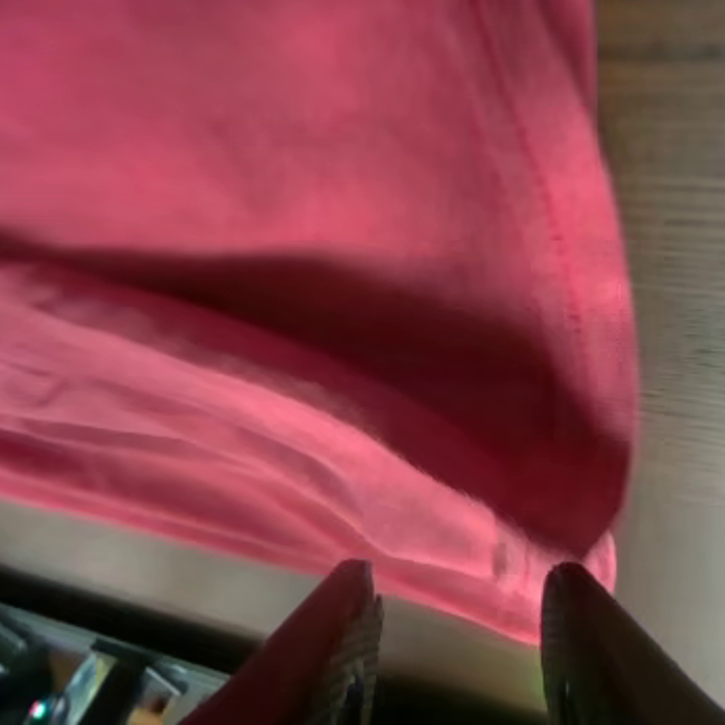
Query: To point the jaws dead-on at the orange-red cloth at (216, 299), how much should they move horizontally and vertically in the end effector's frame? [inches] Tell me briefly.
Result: Move 2.0 in to the left and 0.8 in up.
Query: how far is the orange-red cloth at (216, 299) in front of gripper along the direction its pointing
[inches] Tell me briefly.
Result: Approximately 2.4 in.
